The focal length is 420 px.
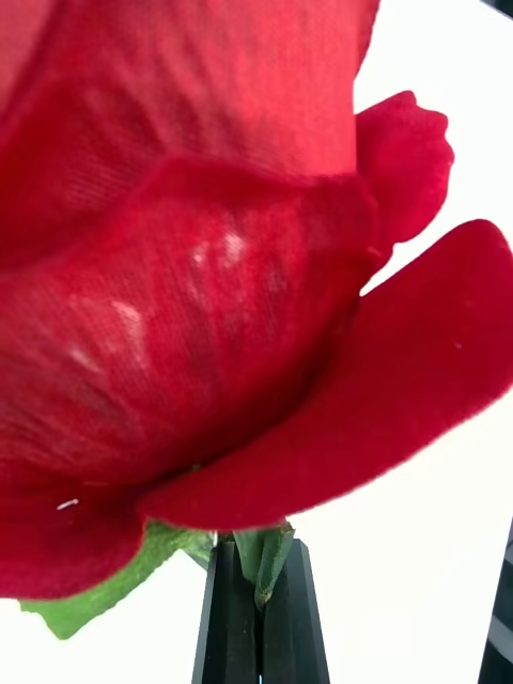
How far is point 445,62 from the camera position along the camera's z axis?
0.981ft

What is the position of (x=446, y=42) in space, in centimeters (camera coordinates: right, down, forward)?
(13.9, -21.5, 29.7)

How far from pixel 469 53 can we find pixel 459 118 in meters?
0.045

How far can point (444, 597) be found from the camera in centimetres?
26.3

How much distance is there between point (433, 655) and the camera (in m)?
0.268

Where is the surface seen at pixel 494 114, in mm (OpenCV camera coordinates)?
(190, -179, 325)

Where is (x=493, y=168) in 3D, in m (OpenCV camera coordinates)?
(0.195, -0.141, 0.334)

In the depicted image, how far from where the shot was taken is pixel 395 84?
0.286 meters

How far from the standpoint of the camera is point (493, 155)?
33.2 cm

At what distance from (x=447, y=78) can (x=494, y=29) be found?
5.9 cm

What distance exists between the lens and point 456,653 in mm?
255

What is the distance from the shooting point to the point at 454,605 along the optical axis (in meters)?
0.257

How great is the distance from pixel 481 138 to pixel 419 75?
7.4 cm

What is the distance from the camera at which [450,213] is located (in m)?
0.321

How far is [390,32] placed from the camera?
10.94 inches
